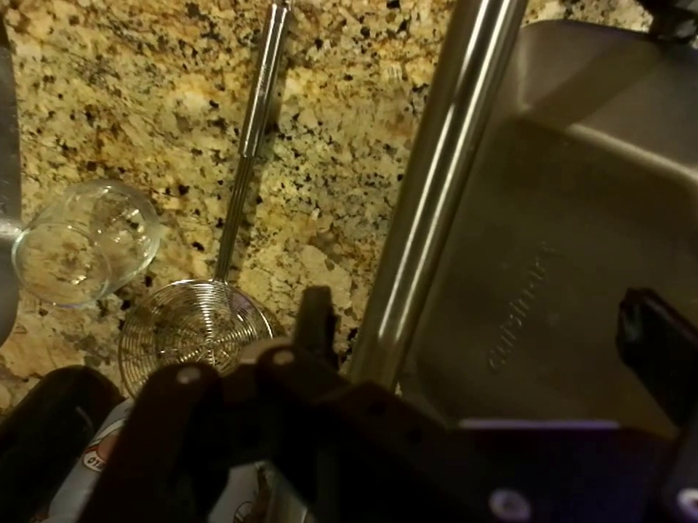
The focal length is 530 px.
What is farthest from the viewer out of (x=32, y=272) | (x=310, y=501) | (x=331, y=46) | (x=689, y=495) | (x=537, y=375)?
(x=32, y=272)

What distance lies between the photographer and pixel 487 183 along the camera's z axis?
0.30 m

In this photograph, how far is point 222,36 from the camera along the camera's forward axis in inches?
16.71

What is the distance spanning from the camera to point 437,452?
0.08 metres

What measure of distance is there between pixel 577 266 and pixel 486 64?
0.457 ft

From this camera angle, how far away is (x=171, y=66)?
43.6cm

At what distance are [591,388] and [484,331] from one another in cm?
6.8

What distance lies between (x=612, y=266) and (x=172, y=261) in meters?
0.39

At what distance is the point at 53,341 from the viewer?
21.79 inches

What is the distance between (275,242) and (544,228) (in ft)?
0.93

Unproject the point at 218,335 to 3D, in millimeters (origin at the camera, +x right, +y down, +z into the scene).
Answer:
(-129, 74, 539)

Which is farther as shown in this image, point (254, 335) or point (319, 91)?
point (254, 335)

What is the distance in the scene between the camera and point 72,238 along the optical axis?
1.571 feet

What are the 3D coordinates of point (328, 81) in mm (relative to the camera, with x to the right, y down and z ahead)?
(-16, -146, 435)

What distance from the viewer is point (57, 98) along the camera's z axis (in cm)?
45.0

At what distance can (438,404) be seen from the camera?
337mm

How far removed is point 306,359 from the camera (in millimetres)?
116

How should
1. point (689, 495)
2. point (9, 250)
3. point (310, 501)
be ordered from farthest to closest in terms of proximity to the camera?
1. point (9, 250)
2. point (310, 501)
3. point (689, 495)

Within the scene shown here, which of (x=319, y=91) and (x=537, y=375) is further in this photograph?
(x=319, y=91)

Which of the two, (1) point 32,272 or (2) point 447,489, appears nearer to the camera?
(2) point 447,489

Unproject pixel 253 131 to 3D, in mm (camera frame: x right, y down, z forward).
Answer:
(-77, -105, 436)

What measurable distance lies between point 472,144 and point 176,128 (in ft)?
1.17

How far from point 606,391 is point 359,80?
0.30 meters
